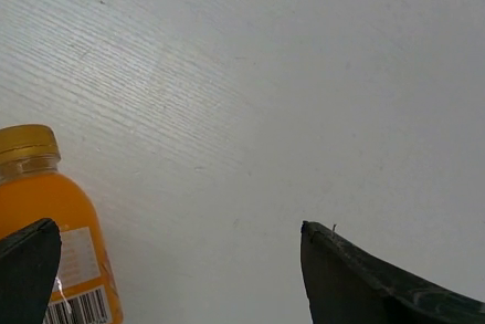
Sideways, where's the orange bottle at pixel (52,201) compared to the fingertips? No need to be exact.
66 mm to the left
Please report the distance between the lens and the orange bottle at pixel (52,201). No need to be exact.
217 mm
